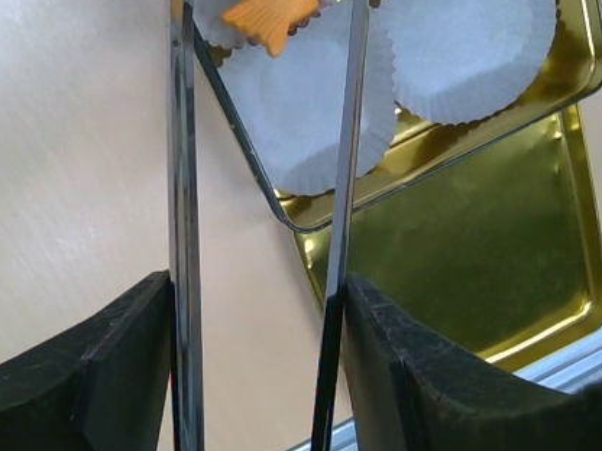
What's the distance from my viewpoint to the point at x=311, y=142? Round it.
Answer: Roughly 28 centimetres from the viewpoint.
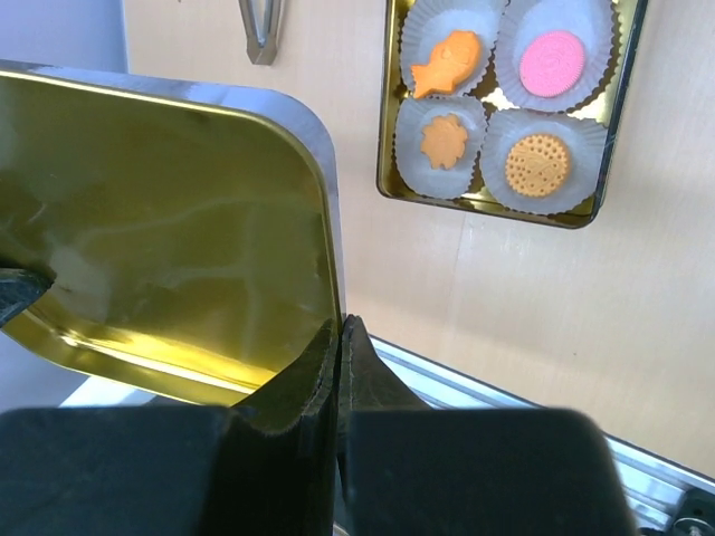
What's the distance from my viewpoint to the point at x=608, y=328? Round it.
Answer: Roughly 36 centimetres from the viewpoint.
